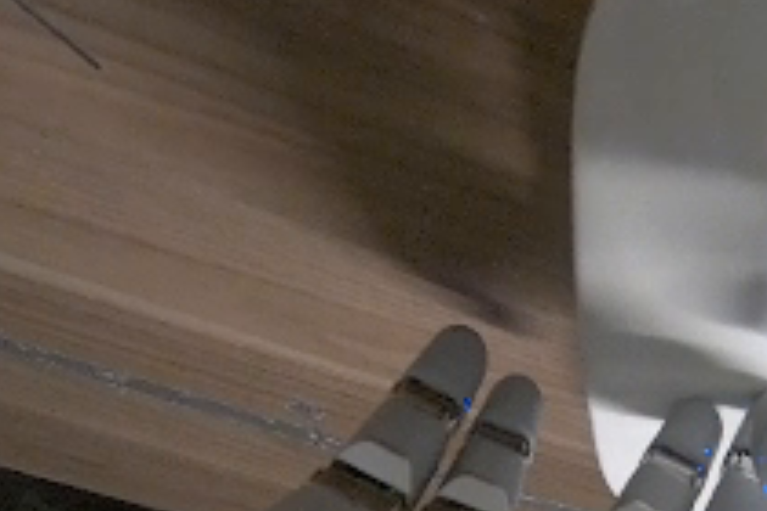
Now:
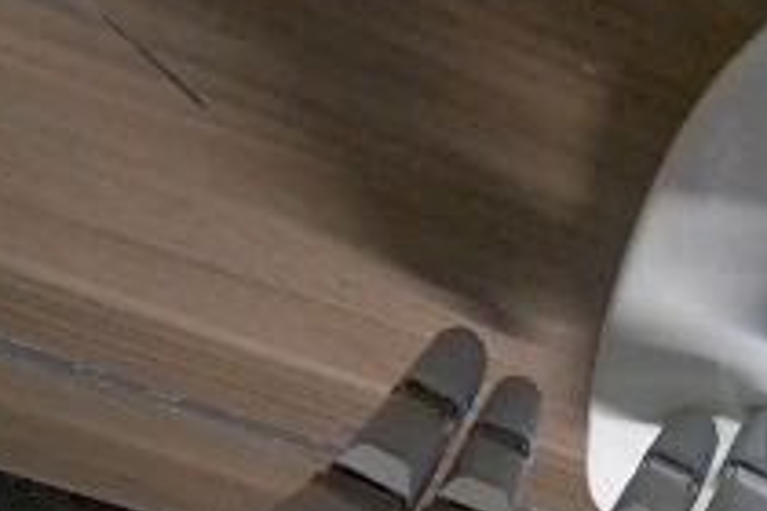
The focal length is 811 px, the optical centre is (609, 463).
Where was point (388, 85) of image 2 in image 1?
[283, 41]
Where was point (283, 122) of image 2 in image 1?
[182, 84]
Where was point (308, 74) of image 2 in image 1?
[200, 31]
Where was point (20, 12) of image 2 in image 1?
out of view
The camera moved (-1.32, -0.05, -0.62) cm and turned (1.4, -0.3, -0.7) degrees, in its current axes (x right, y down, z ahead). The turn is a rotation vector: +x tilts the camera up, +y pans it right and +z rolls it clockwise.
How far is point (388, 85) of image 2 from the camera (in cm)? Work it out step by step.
Match in image 1: (283, 41)
Lens distortion: small, but non-square pixels can throw off triangulation
Estimated depth ~ 13.6 cm
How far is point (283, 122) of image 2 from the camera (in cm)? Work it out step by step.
Match in image 1: (182, 84)
Lens distortion: small, but non-square pixels can throw off triangulation
Estimated depth ~ 15.2 cm
